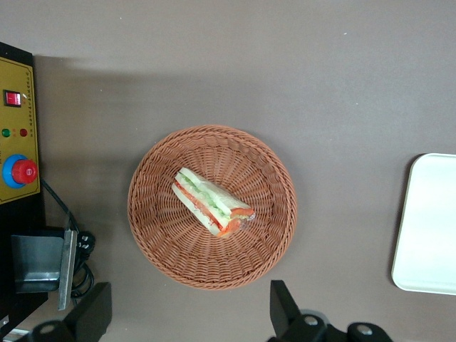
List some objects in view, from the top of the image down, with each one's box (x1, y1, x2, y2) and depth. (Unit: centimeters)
- yellow control box: [0, 57, 40, 204]; 46.4 cm
- brown wicker basket: [128, 125, 297, 289]; 53.0 cm
- white tray: [392, 153, 456, 295]; 51.8 cm
- sandwich: [172, 167, 255, 237]; 40.3 cm

